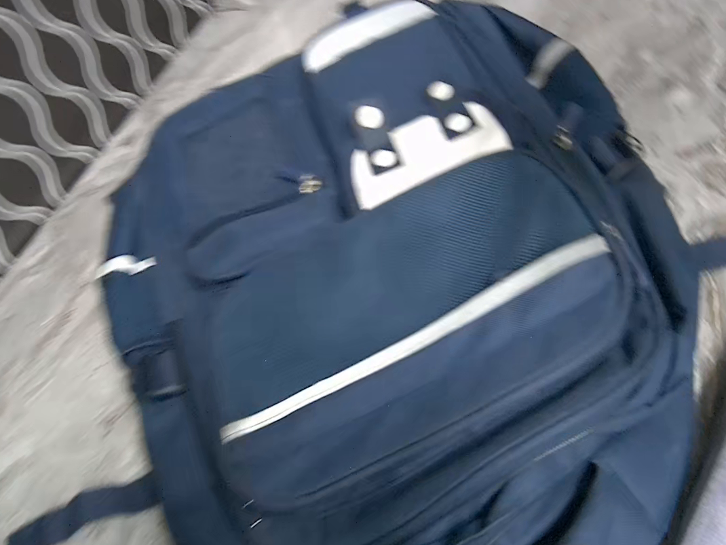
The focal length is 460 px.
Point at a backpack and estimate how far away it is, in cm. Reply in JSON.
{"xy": [400, 270], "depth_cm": 26.8}
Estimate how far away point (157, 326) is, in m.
0.295
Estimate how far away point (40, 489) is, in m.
0.331
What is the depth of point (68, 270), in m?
0.427
